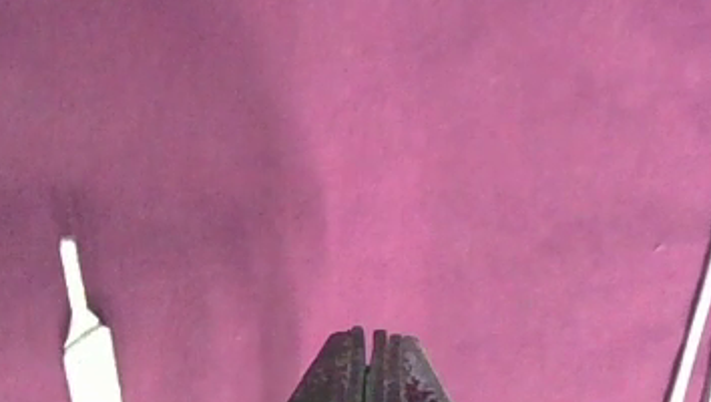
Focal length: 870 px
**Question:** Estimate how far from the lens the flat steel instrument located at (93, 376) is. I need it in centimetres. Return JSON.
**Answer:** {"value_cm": 17.4}

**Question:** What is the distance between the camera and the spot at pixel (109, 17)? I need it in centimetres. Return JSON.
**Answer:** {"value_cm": 15.6}

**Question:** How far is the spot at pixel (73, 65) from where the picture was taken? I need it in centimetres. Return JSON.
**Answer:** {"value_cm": 15.6}

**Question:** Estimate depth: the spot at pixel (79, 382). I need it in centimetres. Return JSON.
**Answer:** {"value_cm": 17.4}

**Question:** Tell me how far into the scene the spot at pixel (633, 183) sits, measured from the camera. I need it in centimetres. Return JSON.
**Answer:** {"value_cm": 20.6}

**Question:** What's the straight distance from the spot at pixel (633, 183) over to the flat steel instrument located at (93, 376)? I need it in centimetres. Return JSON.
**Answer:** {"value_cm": 13.0}

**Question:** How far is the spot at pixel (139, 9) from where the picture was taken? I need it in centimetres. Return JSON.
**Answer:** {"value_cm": 15.7}

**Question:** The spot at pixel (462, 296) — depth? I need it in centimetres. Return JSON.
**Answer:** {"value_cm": 20.0}

